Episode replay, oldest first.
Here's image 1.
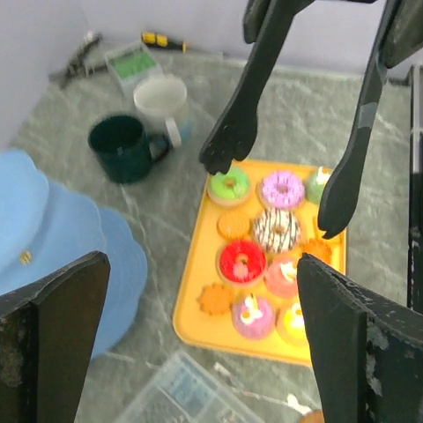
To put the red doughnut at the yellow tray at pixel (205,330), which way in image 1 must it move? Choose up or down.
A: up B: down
B

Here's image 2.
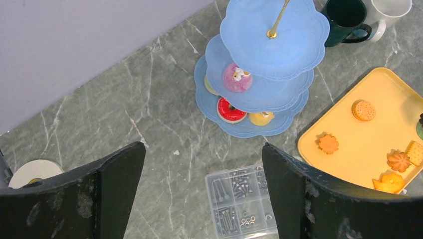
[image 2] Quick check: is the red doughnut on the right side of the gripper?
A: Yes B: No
A

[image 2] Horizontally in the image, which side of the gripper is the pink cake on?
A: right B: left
A

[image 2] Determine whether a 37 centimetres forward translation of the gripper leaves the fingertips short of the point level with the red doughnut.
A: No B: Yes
A

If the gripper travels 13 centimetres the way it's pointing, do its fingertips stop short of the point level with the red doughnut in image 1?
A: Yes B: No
A

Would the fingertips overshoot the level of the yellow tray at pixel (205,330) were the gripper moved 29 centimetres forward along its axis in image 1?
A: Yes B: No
A

